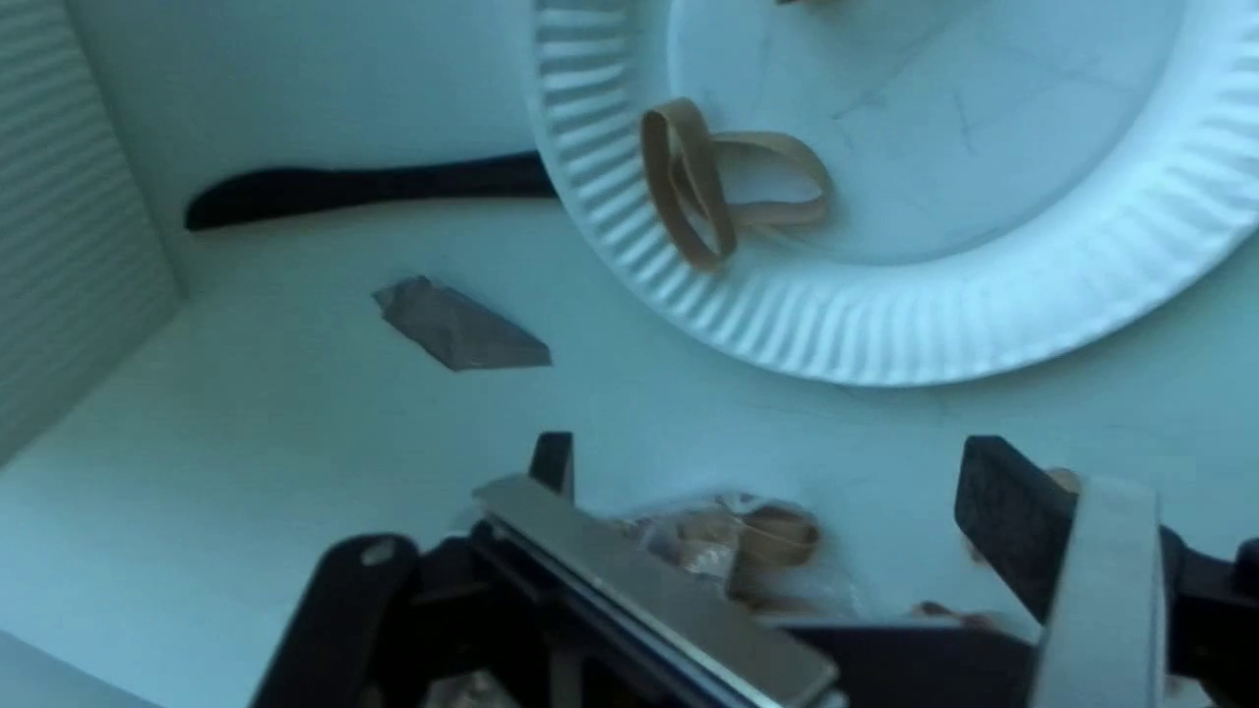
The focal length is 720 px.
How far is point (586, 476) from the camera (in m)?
0.336
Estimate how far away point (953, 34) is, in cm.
20.7
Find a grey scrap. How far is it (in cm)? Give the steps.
Position in the image: (462, 325)
Edges: (382, 288), (521, 368)
Apparent size = √((521 - 382)² + (368 - 288)²) = 160 px
Actual size ≈ 6.5 cm
Distance = focal length × actual size / apparent size = 720 × 6.5 / 160 = 29.2 cm
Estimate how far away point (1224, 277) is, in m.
0.237
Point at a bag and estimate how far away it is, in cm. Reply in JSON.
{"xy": [727, 540], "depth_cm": 30.7}
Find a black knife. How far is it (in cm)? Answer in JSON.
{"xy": [373, 188], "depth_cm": 26.3}
